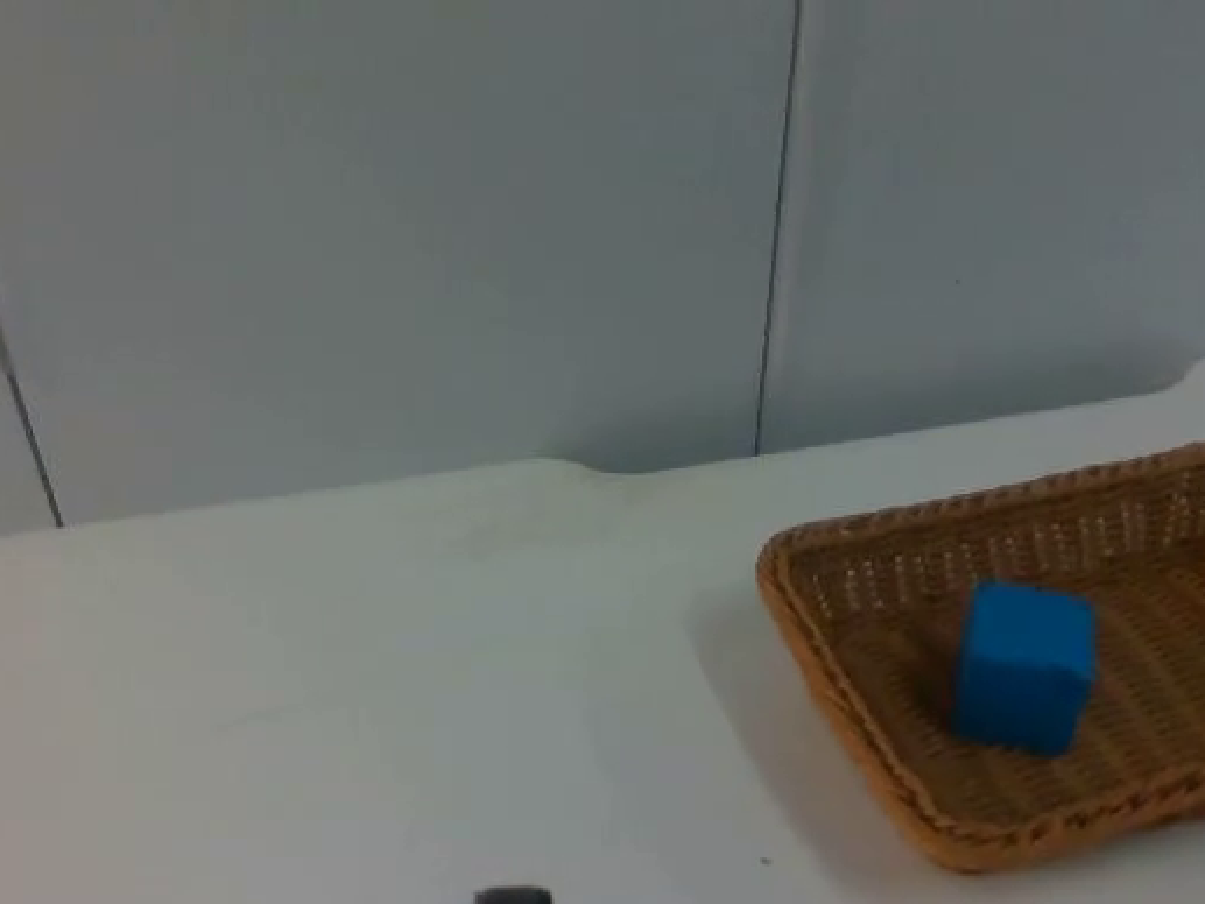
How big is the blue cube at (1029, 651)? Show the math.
Physical size: about 6.8 cm
Endpoints: (1012, 744), (1041, 591)
Size in the image = sqrt((1041 - 1012)^2 + (744 - 591)^2) = 156 px
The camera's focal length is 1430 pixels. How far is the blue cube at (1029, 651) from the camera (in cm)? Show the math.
Depth = focal length * physical size / size in the image = 1430 * 6.8 / 156 = 62.3 cm
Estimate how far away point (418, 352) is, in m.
0.770
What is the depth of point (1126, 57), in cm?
75.7
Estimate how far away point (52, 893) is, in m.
0.595
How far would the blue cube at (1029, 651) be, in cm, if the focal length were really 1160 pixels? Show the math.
Depth = focal length * physical size / size in the image = 1160 * 6.8 / 156 = 50.6 cm
